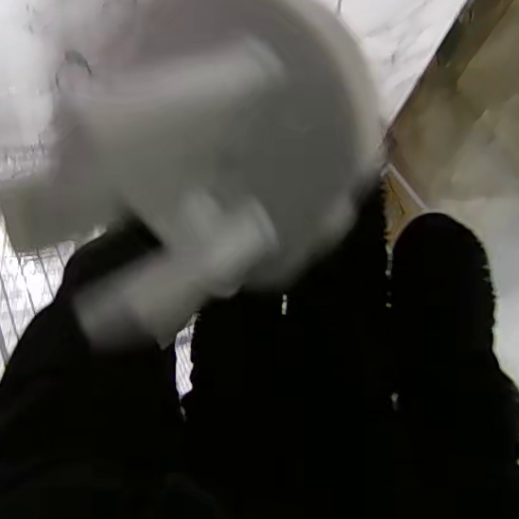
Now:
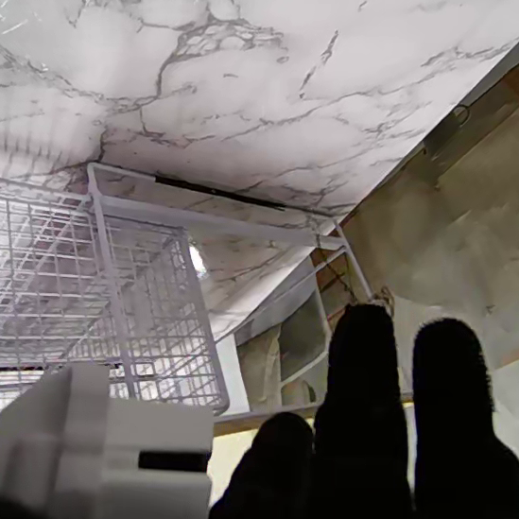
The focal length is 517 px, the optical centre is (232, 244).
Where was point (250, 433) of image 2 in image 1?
hidden
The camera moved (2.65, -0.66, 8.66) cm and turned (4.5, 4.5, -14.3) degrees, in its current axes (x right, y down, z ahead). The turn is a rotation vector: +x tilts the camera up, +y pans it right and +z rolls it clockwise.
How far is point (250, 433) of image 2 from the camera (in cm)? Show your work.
Same point in image 1: hidden, so can't triangulate
Estimated depth ≈ 29.3 cm
